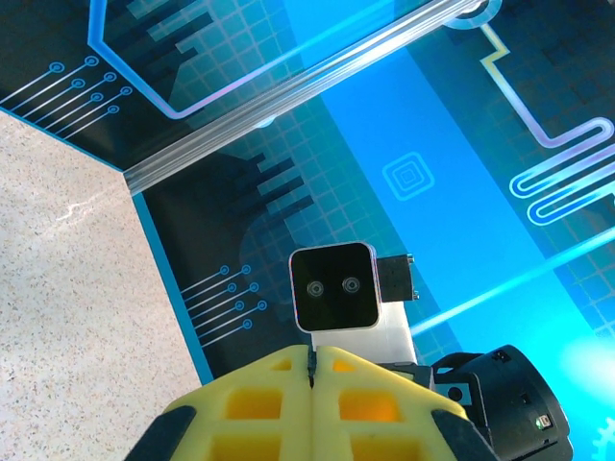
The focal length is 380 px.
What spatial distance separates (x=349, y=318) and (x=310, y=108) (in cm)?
63.2

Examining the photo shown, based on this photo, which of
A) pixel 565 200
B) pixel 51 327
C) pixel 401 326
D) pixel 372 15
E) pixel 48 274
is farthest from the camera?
pixel 372 15

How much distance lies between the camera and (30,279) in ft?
1.295

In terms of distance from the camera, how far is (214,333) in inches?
27.38

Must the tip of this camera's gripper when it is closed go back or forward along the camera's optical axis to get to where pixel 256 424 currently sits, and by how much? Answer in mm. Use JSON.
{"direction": "back", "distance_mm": 35}

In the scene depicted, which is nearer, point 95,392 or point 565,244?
point 95,392

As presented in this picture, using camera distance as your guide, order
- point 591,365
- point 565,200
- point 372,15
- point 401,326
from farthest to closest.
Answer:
point 372,15
point 565,200
point 591,365
point 401,326

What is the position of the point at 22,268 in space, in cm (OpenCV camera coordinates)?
(-30.2, 4.1, 39.2)

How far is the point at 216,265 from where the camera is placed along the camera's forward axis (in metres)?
0.722

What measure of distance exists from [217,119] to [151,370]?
1.550ft

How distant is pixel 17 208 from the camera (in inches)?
16.77

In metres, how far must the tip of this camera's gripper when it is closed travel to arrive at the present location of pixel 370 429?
0.037

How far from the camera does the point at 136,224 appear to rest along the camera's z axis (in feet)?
2.212

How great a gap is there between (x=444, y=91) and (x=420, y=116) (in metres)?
0.065

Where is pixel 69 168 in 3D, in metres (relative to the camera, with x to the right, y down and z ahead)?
(-0.360, -0.093, 0.560)

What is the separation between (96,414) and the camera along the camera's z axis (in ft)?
1.275

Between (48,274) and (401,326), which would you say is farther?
(48,274)

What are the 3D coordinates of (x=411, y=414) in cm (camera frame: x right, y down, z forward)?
(1.7, 3.1, 6.2)

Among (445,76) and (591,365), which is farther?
(445,76)

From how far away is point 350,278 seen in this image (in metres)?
0.184

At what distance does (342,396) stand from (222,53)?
638mm

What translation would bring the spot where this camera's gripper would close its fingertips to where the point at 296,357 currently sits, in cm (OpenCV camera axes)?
(-0.4, -0.6, -1.1)

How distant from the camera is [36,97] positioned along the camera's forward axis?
52.0cm

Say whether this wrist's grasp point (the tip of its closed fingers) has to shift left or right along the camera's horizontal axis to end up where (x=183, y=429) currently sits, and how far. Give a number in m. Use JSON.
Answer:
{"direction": "left", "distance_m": 0.020}

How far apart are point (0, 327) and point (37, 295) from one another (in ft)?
0.193

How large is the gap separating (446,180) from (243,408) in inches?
26.12

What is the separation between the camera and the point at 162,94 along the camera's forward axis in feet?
2.044
